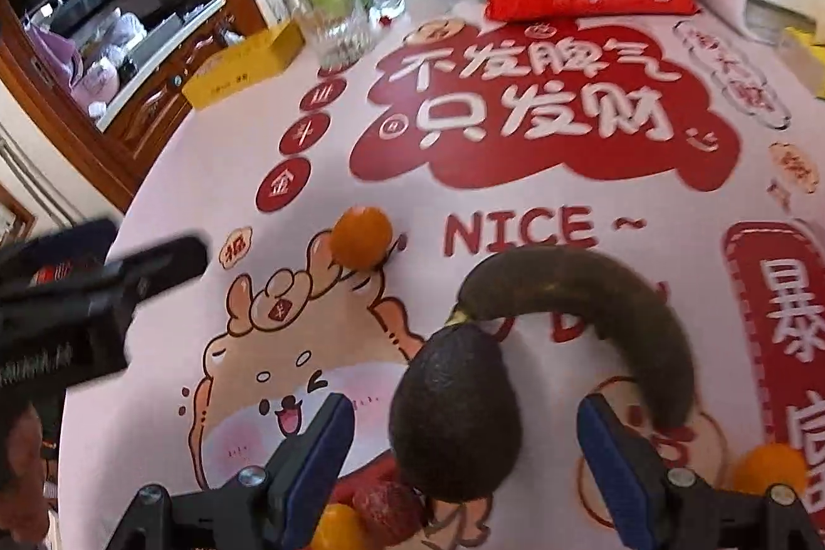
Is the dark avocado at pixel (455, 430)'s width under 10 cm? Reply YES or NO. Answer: YES
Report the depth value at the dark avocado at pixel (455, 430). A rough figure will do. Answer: 14 cm
